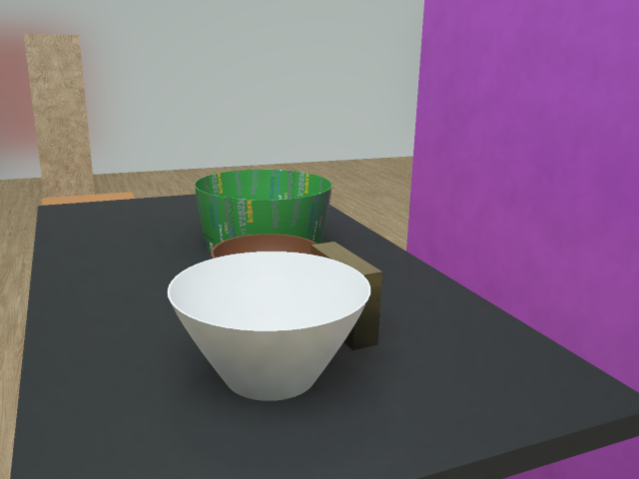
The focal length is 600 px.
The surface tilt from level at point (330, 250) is 1 deg.
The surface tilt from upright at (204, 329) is 21 deg.
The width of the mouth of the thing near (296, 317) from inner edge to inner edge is 7.2in.
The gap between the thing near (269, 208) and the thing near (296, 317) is 7.8in.
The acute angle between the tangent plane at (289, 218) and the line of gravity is 8 deg.
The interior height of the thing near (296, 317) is 3.7in.
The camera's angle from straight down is 72 deg.
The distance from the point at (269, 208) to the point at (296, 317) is 9.6in.
